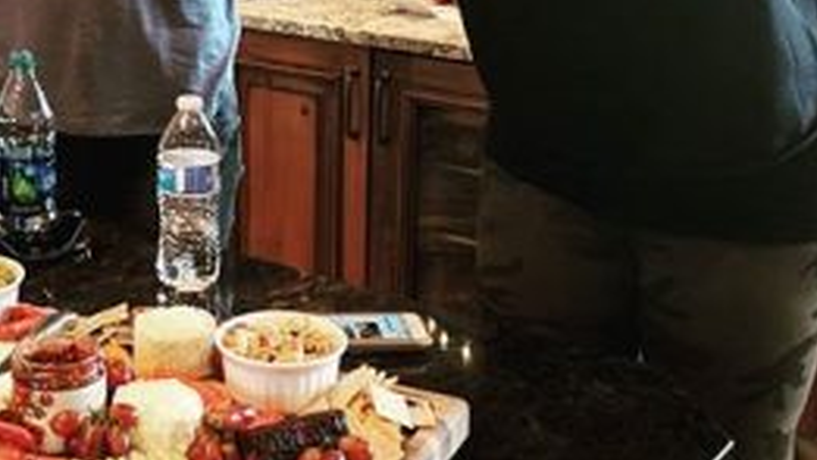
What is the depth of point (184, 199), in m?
1.47
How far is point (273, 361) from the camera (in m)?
1.07
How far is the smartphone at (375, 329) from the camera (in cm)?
123.2
